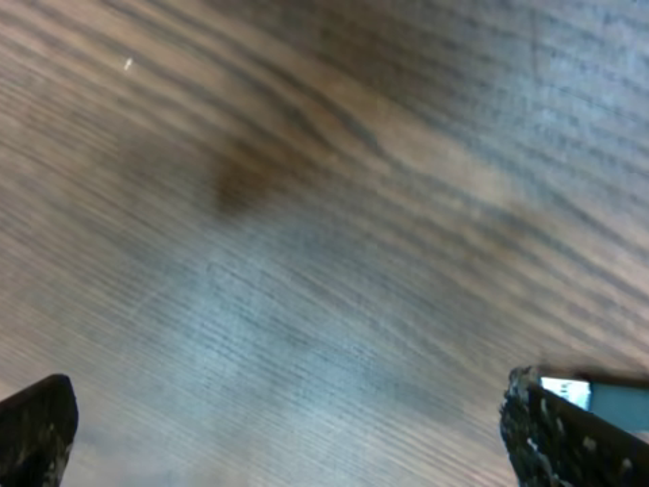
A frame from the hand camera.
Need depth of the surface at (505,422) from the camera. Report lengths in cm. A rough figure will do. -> 10 cm
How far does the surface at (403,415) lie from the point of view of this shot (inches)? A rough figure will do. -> 6 in
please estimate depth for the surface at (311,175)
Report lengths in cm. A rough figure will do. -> 12 cm
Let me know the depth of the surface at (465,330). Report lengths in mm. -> 130 mm
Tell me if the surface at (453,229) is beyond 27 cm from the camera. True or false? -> False
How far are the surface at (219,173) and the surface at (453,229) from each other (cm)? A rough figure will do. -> 7 cm
